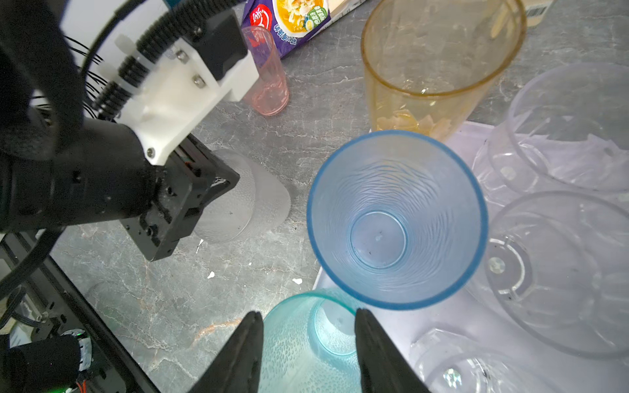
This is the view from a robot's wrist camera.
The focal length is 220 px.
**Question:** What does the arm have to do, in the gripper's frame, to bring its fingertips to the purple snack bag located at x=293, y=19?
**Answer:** 1.6 cm left, 16.1 cm up, 35.7 cm forward

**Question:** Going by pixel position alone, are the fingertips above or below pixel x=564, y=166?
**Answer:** below

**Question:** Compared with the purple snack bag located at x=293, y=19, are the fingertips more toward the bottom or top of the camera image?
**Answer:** bottom

